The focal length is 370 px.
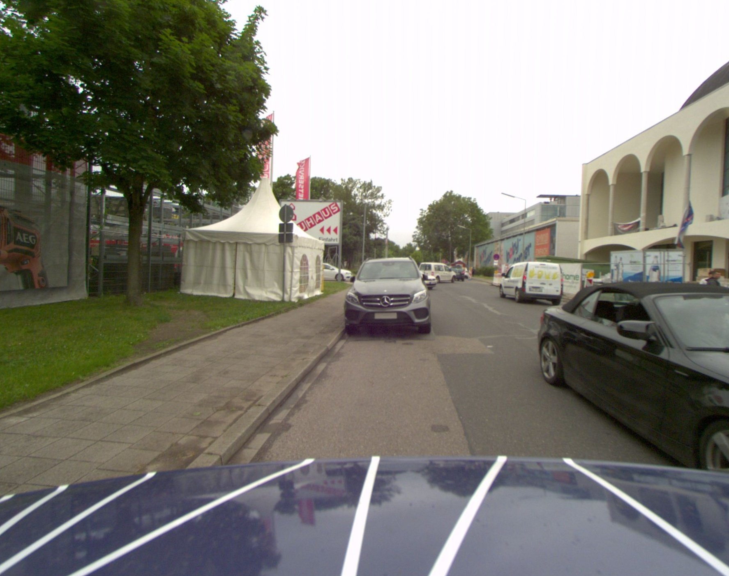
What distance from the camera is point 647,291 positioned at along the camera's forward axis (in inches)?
644

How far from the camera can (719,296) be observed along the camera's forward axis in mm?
11468

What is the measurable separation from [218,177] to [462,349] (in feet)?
20.3

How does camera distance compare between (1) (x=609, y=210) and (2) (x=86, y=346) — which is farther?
(1) (x=609, y=210)

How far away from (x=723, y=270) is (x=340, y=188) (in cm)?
6292

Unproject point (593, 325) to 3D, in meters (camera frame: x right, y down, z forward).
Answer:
(2.93, 0.47, 4.73)

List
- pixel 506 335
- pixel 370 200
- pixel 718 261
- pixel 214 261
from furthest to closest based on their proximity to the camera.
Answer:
1. pixel 370 200
2. pixel 718 261
3. pixel 214 261
4. pixel 506 335

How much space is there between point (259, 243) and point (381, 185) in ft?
206

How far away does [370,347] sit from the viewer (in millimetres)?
7803

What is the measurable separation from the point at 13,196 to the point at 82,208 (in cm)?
183

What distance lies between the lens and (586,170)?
34164mm

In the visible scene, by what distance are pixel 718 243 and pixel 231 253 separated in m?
27.0

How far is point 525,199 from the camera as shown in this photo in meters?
35.5

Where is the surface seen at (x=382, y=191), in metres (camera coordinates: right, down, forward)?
(3.59, -18.95, 72.54)

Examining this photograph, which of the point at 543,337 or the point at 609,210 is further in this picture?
the point at 609,210

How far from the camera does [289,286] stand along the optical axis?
504 inches

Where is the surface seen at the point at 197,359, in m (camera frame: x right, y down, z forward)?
(-2.69, 1.14, 6.20)

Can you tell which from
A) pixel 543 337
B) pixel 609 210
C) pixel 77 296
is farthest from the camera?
pixel 609 210

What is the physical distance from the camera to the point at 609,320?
4041 millimetres

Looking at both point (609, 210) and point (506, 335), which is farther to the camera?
point (609, 210)

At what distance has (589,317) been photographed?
15.5ft

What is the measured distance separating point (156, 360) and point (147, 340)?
153 centimetres

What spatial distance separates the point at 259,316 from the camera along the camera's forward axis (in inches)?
393
